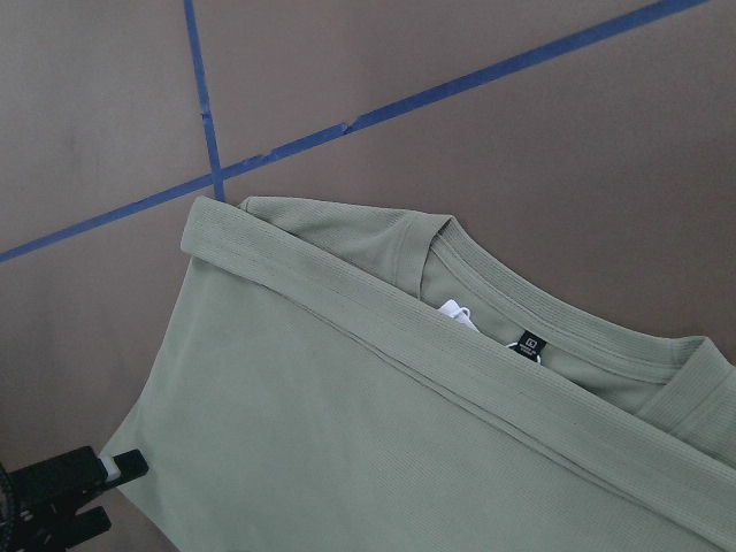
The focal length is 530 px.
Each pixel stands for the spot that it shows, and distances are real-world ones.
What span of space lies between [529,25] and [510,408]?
242 mm

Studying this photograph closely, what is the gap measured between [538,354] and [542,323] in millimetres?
19

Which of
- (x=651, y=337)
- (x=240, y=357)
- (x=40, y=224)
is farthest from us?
(x=40, y=224)

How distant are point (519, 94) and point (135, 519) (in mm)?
476

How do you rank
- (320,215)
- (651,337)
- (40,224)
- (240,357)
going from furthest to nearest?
(40,224), (240,357), (320,215), (651,337)

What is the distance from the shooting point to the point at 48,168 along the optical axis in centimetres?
54.6

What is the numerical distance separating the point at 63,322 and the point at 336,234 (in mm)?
321

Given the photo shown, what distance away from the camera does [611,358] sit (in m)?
0.311

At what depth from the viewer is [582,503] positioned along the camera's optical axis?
314mm

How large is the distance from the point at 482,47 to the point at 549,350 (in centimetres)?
20.0

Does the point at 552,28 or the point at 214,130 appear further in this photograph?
the point at 214,130

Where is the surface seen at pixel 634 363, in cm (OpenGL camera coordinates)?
(15.3, -5.2, -30.7)

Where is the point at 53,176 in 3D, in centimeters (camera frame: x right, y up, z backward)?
(-32.3, 10.0, -54.2)

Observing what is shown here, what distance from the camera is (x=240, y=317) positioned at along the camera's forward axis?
427 mm

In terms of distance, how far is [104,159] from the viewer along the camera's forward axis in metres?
0.509

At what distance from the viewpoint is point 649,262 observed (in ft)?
1.002

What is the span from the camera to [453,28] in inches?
14.09

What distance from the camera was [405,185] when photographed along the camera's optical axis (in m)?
0.370

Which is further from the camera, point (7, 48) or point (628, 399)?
point (7, 48)

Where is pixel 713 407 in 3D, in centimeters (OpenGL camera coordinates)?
(18.8, -7.3, -28.9)

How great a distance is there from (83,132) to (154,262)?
0.539ft

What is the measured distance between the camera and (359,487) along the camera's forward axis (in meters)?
0.377
